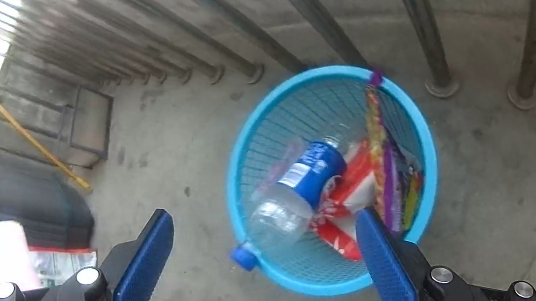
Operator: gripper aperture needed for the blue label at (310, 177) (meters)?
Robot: 0.053 m
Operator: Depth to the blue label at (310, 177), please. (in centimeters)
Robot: 36.1 cm
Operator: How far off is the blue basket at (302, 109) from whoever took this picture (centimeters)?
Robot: 39.8 cm
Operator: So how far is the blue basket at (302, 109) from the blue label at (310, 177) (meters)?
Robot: 0.092 m
